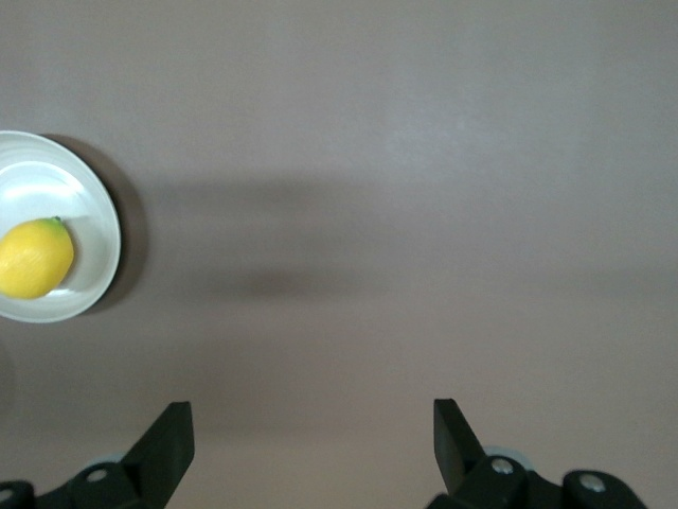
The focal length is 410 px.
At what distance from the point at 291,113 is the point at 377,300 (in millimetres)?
212

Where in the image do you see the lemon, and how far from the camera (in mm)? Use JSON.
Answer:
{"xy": [35, 258], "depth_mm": 393}

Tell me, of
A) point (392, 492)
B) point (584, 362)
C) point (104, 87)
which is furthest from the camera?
point (392, 492)

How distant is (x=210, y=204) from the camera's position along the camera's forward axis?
0.428m

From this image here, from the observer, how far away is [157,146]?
0.418 meters

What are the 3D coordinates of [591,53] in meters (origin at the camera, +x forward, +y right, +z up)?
(0.387, 0.238, 0.193)

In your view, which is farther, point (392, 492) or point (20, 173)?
point (392, 492)

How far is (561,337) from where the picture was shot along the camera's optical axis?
44.5 cm

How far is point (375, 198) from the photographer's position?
1.381ft

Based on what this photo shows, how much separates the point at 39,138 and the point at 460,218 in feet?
1.405

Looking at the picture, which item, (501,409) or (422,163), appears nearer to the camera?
(422,163)

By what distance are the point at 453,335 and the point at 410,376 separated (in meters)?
0.068

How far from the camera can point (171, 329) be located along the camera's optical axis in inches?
18.03

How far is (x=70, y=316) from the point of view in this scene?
445 mm

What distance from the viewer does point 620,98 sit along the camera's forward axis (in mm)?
394

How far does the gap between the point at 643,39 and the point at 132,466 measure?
50.9 centimetres

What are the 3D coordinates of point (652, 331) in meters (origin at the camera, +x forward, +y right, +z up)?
(0.440, 0.336, -0.081)

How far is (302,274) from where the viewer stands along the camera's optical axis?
0.440m
